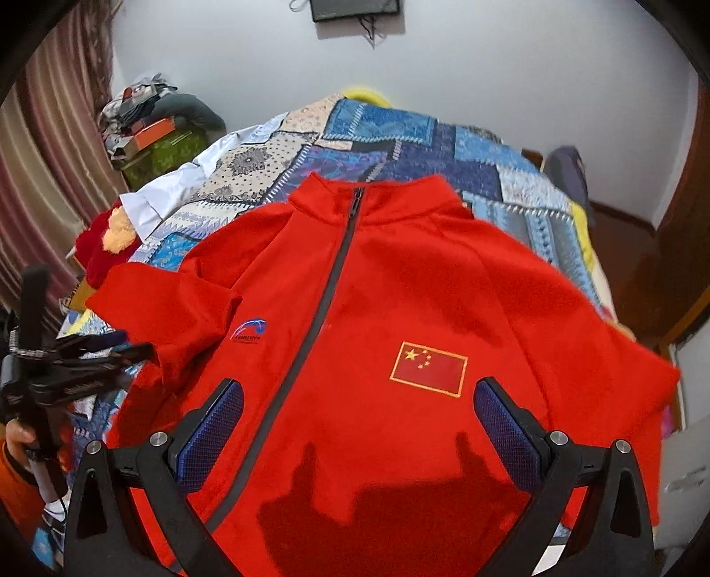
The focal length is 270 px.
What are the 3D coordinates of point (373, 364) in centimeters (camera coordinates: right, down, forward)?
(1.3, 5.4, 22.6)

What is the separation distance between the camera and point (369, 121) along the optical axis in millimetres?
563

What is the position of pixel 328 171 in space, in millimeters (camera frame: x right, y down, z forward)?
(-61, -262, 515)

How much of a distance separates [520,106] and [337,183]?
131.3 centimetres

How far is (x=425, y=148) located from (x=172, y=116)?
147.5 centimetres

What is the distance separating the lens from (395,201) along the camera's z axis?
300 mm

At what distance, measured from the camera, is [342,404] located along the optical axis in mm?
207

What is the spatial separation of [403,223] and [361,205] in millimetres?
55

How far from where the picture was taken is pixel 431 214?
28.1cm

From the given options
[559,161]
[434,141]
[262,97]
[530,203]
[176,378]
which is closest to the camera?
[176,378]

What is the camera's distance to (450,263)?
245 mm

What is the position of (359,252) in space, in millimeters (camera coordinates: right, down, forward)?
(2, -49, 285)

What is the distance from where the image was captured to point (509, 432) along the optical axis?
0.076 metres

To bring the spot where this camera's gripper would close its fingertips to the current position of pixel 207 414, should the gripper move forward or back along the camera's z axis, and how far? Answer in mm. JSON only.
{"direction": "back", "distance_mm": 50}

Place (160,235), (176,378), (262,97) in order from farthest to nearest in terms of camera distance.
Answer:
(262,97)
(160,235)
(176,378)

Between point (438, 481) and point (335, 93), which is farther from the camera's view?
point (335, 93)

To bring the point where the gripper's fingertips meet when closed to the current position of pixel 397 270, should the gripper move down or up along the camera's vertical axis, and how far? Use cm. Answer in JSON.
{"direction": "up", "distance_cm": 6.5}

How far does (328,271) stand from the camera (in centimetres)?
29.0

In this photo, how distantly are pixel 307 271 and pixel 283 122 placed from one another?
1.812ft

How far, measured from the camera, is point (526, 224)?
1.046 ft

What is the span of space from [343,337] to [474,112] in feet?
4.609

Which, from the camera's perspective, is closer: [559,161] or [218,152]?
[218,152]

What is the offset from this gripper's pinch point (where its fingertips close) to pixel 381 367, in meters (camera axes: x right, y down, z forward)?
(0.018, 0.020, 0.094)

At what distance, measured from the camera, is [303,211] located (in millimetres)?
340

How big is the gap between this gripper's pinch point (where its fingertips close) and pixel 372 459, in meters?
0.091

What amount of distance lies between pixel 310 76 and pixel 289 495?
1590mm

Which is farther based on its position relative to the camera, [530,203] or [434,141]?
[434,141]
